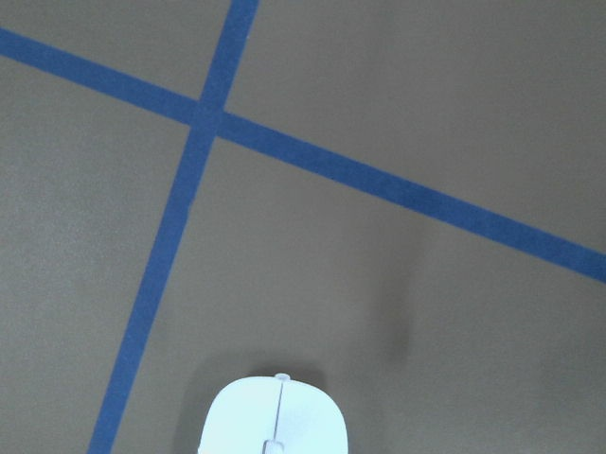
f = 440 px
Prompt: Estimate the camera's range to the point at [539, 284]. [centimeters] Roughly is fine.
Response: around 17 centimeters

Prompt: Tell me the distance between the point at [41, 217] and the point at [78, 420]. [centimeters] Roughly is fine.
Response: around 9 centimeters

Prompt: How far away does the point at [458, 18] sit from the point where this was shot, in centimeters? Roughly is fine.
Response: around 16 centimeters

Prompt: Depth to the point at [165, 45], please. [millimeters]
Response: around 170 millimeters

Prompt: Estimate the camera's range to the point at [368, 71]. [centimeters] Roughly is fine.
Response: around 16 centimeters

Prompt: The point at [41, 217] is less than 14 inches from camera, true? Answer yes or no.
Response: yes

